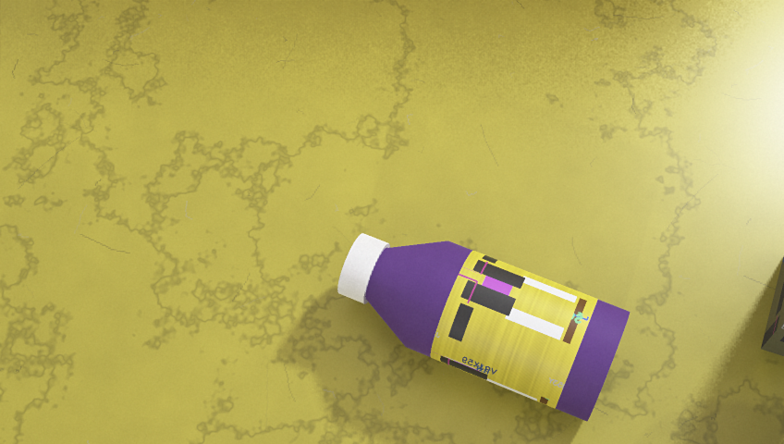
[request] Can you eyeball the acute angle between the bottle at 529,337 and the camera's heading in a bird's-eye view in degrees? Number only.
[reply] 64
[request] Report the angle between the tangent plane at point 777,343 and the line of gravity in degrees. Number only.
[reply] 0
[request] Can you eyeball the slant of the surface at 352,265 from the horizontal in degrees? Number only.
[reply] 22
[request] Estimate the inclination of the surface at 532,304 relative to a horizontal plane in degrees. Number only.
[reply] 9
